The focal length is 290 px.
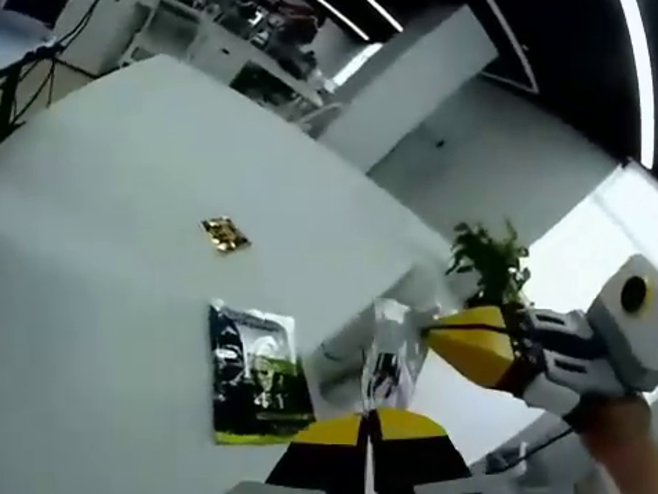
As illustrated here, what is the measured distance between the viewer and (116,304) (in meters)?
0.224

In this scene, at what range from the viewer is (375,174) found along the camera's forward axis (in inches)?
154.24

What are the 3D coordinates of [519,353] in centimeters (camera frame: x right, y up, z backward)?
(9.8, -5.4, -12.0)

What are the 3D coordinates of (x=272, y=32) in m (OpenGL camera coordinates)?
(-0.849, 2.943, -3.154)

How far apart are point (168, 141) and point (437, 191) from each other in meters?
3.106

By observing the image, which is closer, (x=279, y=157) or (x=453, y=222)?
(x=279, y=157)

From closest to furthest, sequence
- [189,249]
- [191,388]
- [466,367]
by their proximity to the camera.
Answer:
[466,367]
[191,388]
[189,249]

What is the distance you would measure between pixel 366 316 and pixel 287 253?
22.4 cm

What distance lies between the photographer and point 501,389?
12.5 cm

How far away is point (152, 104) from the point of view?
50.0cm

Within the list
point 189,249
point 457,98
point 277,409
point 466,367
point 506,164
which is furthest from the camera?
point 457,98

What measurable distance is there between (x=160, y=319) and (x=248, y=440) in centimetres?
14.4

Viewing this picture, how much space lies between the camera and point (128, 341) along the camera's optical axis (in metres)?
0.210

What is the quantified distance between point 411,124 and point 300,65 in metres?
1.489

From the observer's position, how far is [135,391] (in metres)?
0.184

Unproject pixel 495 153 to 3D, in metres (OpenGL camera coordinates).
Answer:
(1.794, 1.076, -2.726)

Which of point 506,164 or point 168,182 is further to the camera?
point 506,164

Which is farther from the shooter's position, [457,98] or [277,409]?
[457,98]

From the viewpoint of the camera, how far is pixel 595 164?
185.9 centimetres

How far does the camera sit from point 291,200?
0.628m

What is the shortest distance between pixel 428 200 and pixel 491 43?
2064mm

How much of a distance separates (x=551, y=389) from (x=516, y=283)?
3.346ft

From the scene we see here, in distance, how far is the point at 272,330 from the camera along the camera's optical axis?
1.116 feet
